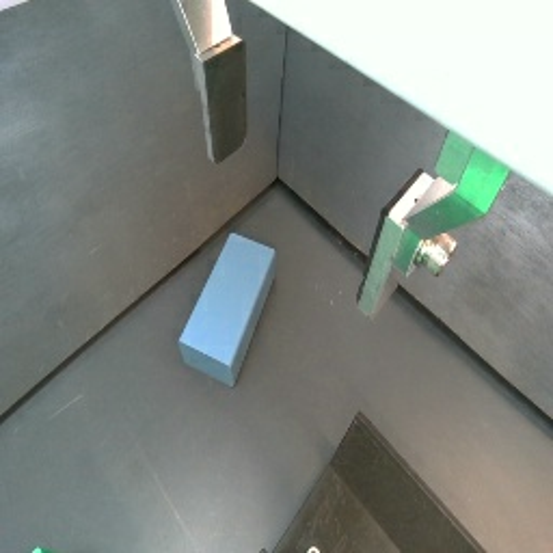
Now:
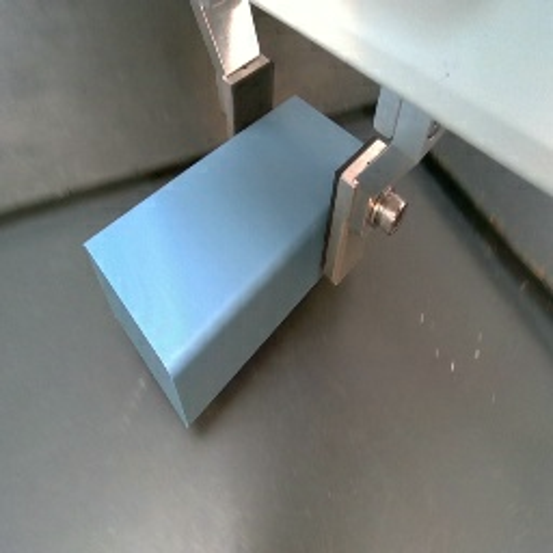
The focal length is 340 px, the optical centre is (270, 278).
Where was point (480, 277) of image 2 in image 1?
[337, 257]
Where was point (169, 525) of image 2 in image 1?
[242, 407]
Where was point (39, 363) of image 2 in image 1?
[163, 379]
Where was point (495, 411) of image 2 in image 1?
[349, 312]
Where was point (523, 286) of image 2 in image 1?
[355, 254]
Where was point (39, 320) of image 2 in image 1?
[153, 363]
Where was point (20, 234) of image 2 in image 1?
[119, 330]
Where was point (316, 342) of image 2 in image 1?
[276, 317]
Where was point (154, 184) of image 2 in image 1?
[175, 275]
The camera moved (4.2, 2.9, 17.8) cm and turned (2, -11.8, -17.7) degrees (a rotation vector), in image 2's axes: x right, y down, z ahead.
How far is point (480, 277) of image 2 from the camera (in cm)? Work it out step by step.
Same point in image 1: (337, 257)
Lens distortion: small
Without the rotation = (337, 257) rotated by (-2, 11.8, 17.7) degrees = (414, 302)
Disparity in x = 414 - 480 = -66 px
Pixels from centre = 414 - 270 = 144 px
Depth = (focal length * move right - pixels from centre * move ahead) / disparity = (340 * 4.2 - 144 * 17.8) / (-66) = (1428 - 2563.2) / (-66) = -1135.2 / (-66) = 17.2 cm
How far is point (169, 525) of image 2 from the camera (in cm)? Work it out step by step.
Same point in image 1: (242, 407)
Lens distortion: small, but non-square pixels can throw off triangulation
Depth ~ 10.9 cm
